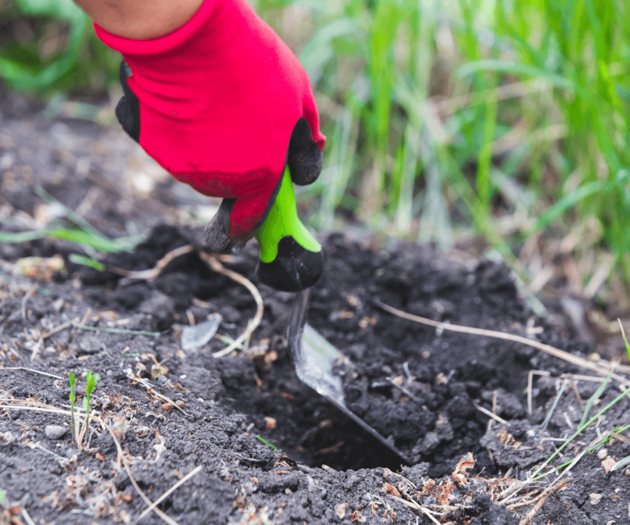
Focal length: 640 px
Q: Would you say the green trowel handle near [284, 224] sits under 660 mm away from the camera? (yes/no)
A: yes
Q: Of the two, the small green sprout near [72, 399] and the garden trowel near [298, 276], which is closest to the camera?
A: small green sprout
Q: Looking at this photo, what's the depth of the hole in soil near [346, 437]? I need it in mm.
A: 385
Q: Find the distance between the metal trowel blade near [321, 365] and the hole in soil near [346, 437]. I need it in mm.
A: 46
